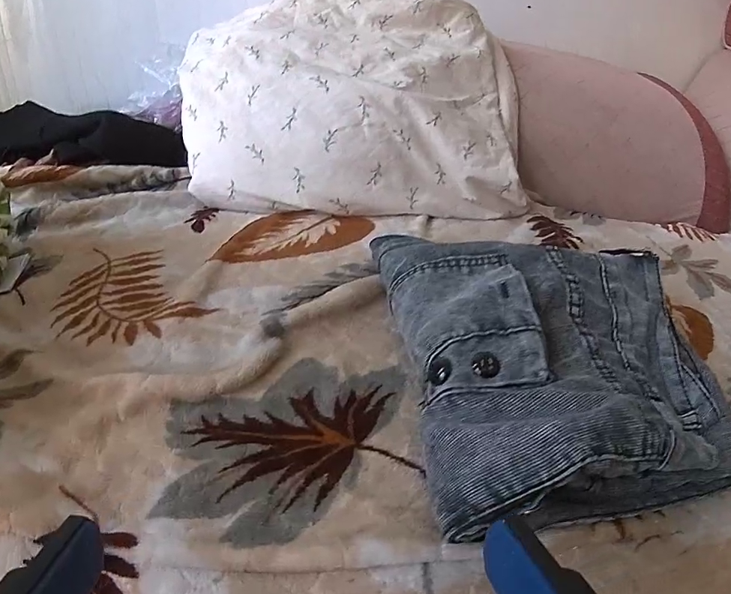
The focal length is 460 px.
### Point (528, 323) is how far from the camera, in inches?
9 inches

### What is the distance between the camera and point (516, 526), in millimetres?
97 millimetres

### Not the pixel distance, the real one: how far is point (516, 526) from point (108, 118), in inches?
25 inches

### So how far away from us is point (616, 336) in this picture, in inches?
10 inches

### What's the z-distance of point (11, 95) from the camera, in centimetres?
72 centimetres

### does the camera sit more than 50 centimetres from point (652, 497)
No

